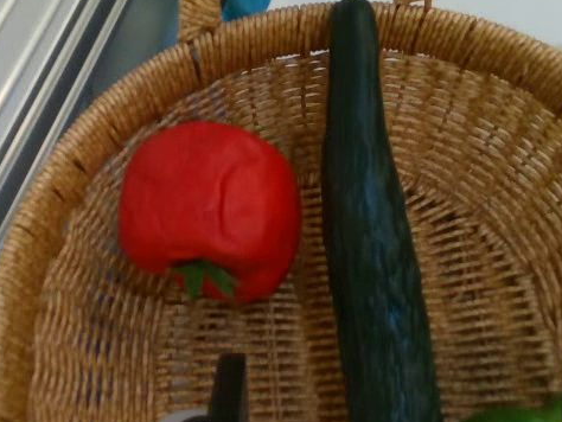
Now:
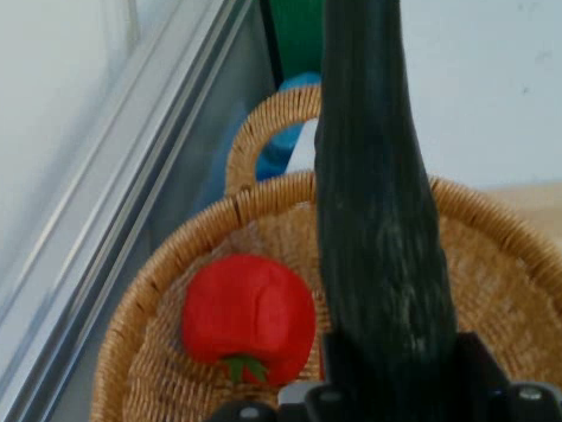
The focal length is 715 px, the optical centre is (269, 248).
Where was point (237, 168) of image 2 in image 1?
[196, 0]
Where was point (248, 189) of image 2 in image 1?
[211, 31]
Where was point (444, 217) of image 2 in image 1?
[479, 75]
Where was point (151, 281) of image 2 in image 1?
[73, 158]
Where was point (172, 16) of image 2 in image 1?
out of view
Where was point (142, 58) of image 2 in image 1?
out of view
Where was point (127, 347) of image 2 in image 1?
[39, 250]
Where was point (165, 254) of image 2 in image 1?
[93, 120]
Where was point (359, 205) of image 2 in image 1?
moved
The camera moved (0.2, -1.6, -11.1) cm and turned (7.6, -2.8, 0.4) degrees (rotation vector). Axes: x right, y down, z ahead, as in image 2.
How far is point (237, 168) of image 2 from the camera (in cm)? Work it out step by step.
In image 1: (196, 0)
Lens distortion: small
Corrected for the turn = (196, 0) rotated by (-7.6, 2.8, -0.4) degrees = (232, 103)
Parallax in y = 103 − 168 = -65 px
Pixels from centre = 103 − 248 = -145 px
Depth = (focal length × move down − pixels from centre × move ahead) ÷ parallax = (715 × (-1.6) − (-145) × (-11.1)) ÷ (-65) = (-1144 − 1609.5) ÷ (-65) = -2753.5 ÷ (-65) = 42.4 cm
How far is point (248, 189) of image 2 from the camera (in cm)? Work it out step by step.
In image 1: (211, 31)
Lens distortion: small
Corrected for the turn = (211, 31) rotated by (-7.6, 2.8, -0.4) degrees = (246, 132)
Parallax in y = 132 − 189 = -57 px
Pixels from centre = 132 − 248 = -116 px
Depth = (focal length × move down − pixels from centre × move ahead) ÷ parallax = (715 × (-1.6) − (-116) × (-11.1)) ÷ (-57) = (-1144 − 1287.6) ÷ (-57) = -2431.6 ÷ (-57) = 42.7 cm
